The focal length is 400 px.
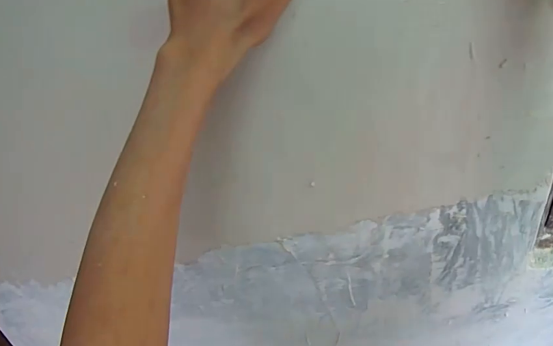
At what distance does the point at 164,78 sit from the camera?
0.235 m

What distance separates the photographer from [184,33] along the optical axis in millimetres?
242

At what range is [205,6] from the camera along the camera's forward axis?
241mm

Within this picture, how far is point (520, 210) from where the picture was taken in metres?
0.372

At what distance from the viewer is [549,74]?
0.957 ft

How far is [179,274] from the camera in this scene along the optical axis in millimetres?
463
